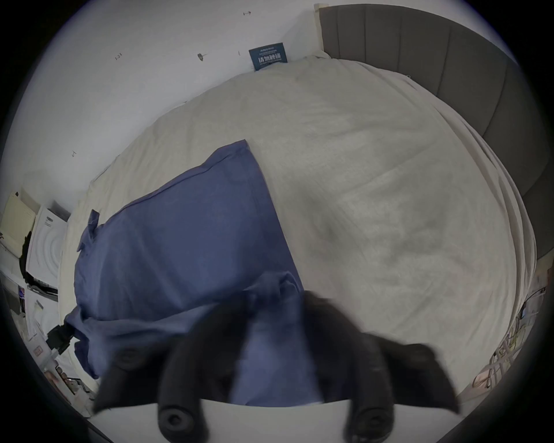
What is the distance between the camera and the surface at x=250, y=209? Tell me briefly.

Roughly 18.9 cm from the viewpoint.

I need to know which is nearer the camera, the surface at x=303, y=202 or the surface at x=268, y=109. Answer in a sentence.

It's the surface at x=303, y=202.

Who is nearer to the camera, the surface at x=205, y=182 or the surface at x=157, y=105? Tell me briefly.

the surface at x=205, y=182

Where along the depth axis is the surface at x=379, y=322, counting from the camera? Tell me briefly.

Maybe 11.7 cm.

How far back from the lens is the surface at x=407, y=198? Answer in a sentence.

That's 15.4 cm.

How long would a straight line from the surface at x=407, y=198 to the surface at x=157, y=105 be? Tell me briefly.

approx 102.7 cm

